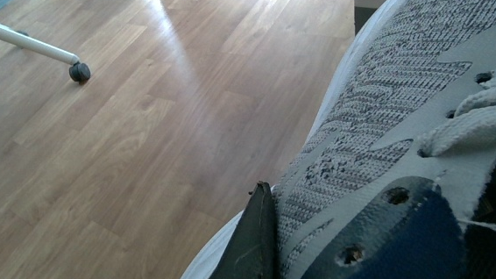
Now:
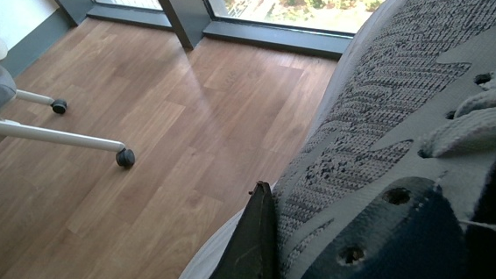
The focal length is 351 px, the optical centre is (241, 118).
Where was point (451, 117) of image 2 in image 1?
on the gripper
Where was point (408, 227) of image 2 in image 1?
on the gripper
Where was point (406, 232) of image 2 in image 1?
on the gripper
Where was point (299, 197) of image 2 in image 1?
on the gripper
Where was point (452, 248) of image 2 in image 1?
on the gripper
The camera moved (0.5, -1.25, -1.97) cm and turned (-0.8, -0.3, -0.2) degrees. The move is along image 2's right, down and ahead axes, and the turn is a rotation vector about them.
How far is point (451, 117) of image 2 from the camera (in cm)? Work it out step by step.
In image 1: it moves with the camera, so can't triangulate
Estimated depth ≈ 8.2 cm
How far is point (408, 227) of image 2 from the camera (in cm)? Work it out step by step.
In image 1: it moves with the camera, so can't triangulate
Estimated depth ≈ 6.2 cm
